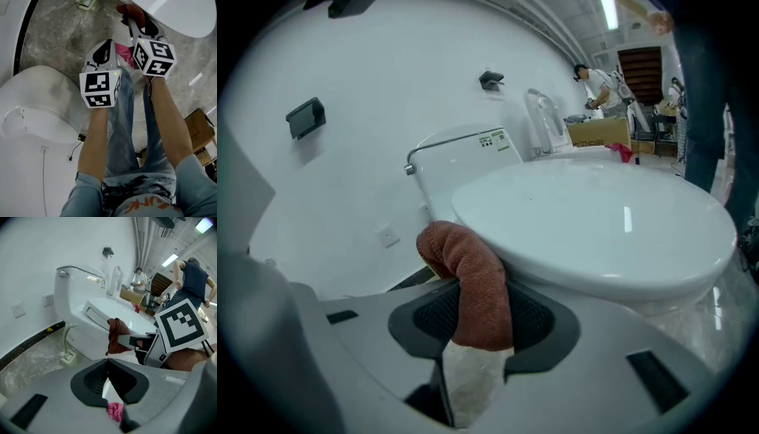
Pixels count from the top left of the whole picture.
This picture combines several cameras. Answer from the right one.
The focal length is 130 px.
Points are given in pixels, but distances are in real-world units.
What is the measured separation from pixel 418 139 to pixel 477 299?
0.739 meters

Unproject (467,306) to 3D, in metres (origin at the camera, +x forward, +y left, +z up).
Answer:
(0.076, 0.014, -0.062)

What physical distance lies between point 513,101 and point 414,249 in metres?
1.331

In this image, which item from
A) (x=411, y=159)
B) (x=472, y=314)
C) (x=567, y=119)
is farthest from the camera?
(x=567, y=119)

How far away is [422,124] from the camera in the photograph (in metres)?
0.546

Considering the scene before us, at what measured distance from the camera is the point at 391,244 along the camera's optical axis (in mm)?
544

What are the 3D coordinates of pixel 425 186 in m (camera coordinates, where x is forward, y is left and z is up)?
(0.336, 0.175, 0.080)

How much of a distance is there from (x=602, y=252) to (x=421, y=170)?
1.306ft

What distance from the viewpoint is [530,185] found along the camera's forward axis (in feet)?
0.608

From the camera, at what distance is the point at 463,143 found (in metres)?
0.388

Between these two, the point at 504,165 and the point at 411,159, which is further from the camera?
the point at 504,165

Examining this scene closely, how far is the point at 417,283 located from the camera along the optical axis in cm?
63.4

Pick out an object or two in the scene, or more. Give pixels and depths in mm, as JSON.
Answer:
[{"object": "toilet", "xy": [597, 211], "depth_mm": 90}, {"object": "brown cloth", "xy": [469, 279], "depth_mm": 84}]

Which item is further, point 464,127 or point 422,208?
point 422,208

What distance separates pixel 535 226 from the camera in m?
0.102

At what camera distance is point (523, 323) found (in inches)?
2.64

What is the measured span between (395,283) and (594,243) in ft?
2.753

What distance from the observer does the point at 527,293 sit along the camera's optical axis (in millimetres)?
69
